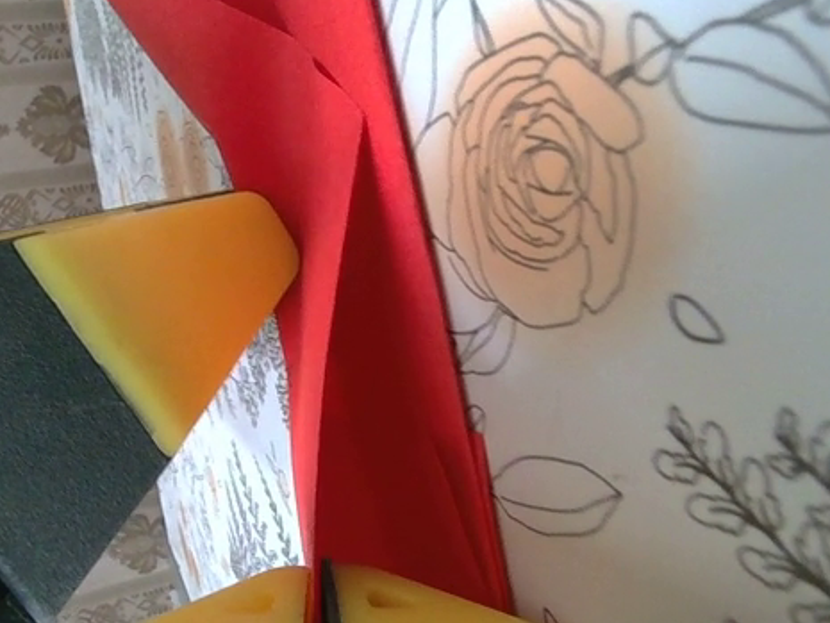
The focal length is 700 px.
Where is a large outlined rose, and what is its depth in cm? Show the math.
Location: (534, 222)
Edge pixels: (508, 45), (568, 324)
Span in pixels = sqrt((568 - 508)^2 + (324 - 45)^2) = 285 px
Physical span ≈ 2.5 cm
Distance from the camera = focal length * physical span / span in pixels = 700 * 2.5 / 285 = 6.1 cm
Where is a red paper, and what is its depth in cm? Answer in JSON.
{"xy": [254, 16], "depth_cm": 10.8}
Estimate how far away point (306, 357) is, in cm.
10.7
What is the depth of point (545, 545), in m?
0.072
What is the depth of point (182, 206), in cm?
10.1
